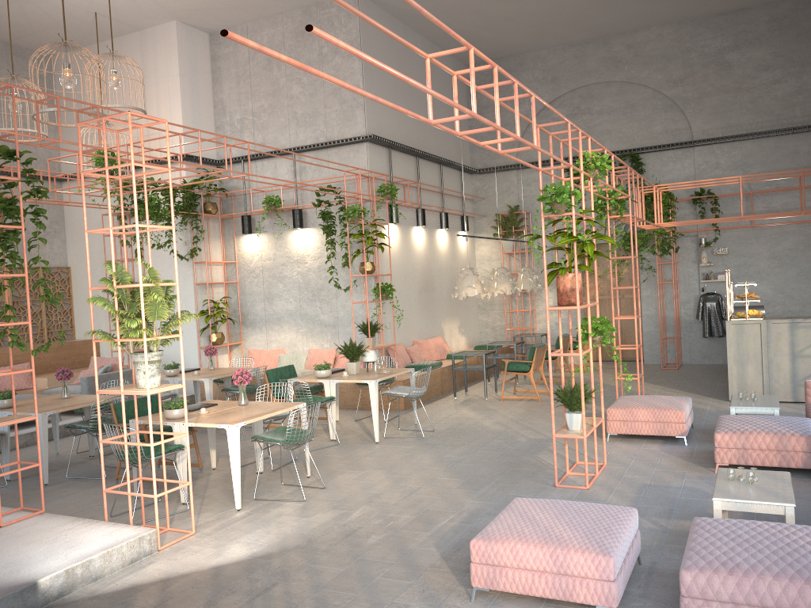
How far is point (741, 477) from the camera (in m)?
5.20
